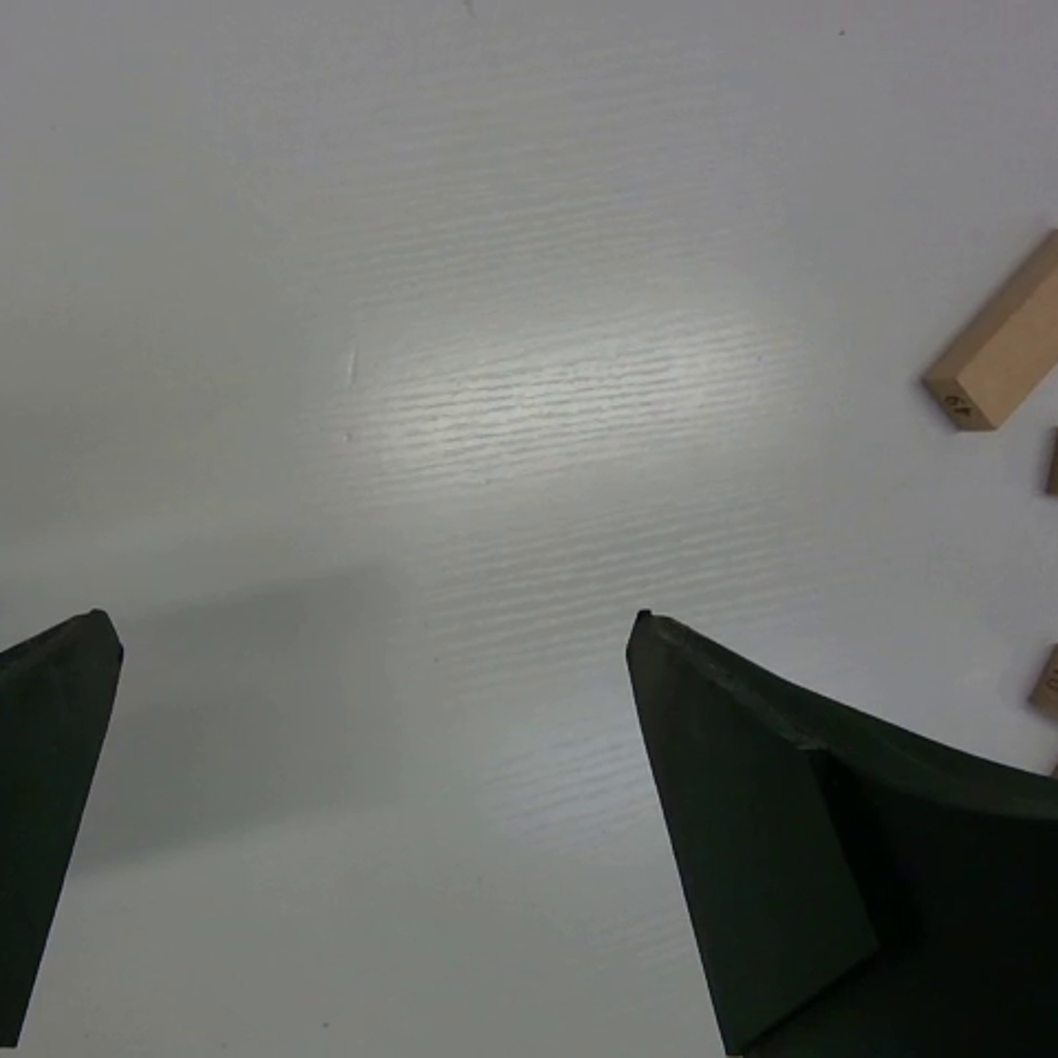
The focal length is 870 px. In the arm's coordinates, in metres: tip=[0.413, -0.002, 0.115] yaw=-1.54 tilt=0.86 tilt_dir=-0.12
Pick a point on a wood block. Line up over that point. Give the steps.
Wood block: at (1048, 303)
Where the gripper would land: (321, 585)
Offset right in the image ≈ 0.238 m
Offset up in the image ≈ 0.089 m
Image right, in the arm's axes = (cos(yaw), sin(yaw)) = (cos(-1.54), sin(-1.54)) = (0.031, -1.000)
Image up, in the arm's axes = (-sin(yaw), cos(yaw)) = (1.000, 0.031)
Move = offset right × image right + offset up × image up = 0.238 × (0.031, -1.000) + 0.089 × (1.000, 0.031) = (0.096, -0.235) m
Target = tip + move = (0.413, -0.002) + (0.096, -0.235) = (0.509, -0.237) m
Distance to move = √(0.096² + (-0.235)²) = 0.254 m
Already lined up (within 0.02 m)? 0.254 ≥ 0.02, so no
